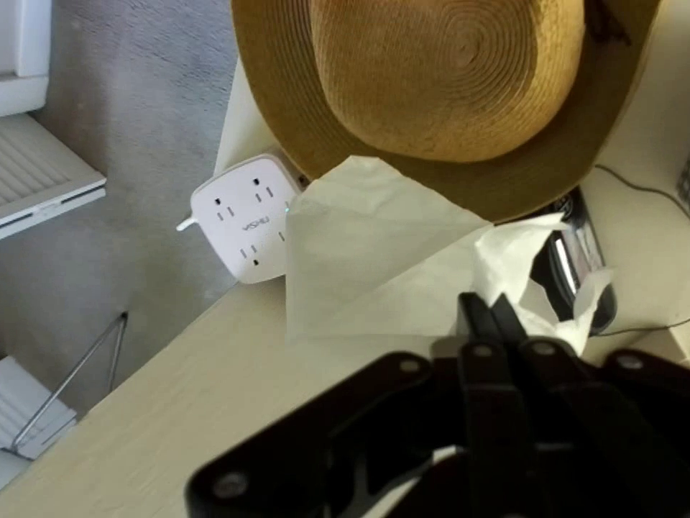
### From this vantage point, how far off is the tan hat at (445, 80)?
Somewhere near 0.310 m.

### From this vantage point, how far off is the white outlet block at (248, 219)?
Somewhere near 0.461 m.

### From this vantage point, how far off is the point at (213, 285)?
Somewhere near 1.454 m.

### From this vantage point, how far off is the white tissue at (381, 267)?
Somewhere near 0.176 m.

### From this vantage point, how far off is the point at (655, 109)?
Somewhere near 0.355 m.

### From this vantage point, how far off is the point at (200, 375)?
Somewhere near 0.426 m.

